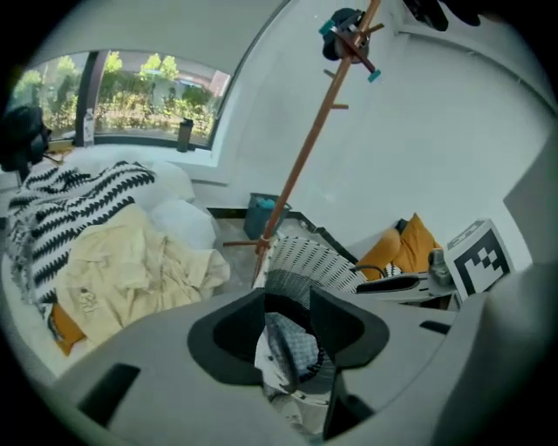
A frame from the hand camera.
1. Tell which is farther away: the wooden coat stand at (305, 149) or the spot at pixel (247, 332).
the wooden coat stand at (305, 149)
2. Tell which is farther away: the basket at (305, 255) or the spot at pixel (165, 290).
the basket at (305, 255)
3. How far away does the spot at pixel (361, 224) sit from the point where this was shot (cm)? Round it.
about 110 cm
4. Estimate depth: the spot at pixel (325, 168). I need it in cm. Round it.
about 117 cm
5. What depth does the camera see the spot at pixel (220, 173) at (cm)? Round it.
about 71 cm
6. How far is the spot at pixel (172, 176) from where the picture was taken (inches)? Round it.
about 15 in
